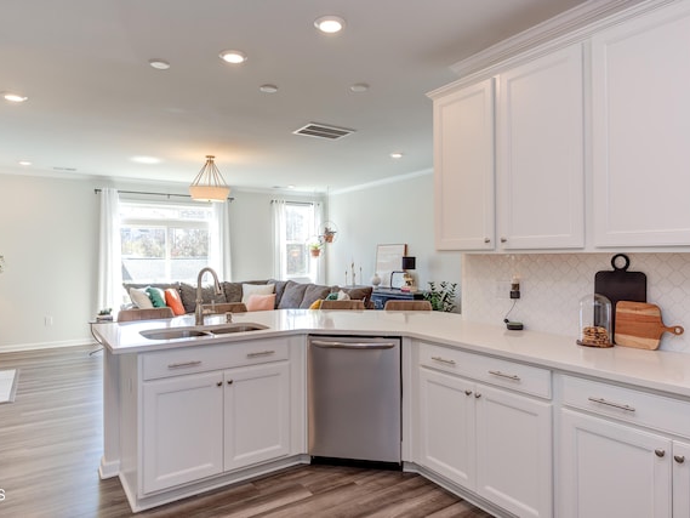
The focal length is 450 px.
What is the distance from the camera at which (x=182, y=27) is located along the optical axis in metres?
2.45

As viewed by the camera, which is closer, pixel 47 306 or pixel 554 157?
pixel 554 157

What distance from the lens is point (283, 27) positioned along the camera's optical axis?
2.46m

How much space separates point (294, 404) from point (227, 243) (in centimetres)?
554

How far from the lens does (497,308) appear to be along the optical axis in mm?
2914

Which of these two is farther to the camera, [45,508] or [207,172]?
[207,172]

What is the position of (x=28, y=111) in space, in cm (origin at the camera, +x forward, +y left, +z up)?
(385, 265, 124)

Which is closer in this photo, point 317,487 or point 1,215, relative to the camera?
point 317,487

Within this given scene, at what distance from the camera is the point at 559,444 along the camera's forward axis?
190 cm

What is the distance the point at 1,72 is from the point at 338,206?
20.2 ft

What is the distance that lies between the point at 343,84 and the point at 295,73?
15.1 inches

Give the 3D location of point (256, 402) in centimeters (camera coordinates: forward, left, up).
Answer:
(267, 52, -84)

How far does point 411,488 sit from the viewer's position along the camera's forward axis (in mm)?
2563

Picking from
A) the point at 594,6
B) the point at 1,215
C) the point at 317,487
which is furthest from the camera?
the point at 1,215

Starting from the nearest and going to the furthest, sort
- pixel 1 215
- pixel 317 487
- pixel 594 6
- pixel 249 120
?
pixel 594 6
pixel 317 487
pixel 249 120
pixel 1 215

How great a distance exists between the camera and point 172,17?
2353 millimetres

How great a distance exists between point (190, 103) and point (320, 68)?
1.27 metres

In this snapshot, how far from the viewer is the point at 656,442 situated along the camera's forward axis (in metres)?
1.58

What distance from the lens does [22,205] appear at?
6.53 meters

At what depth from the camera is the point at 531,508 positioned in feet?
6.55

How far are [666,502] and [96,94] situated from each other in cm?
411

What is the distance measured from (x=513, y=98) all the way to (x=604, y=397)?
156 cm

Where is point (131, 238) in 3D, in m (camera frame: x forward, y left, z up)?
(7.36, 3.43, 0.33)
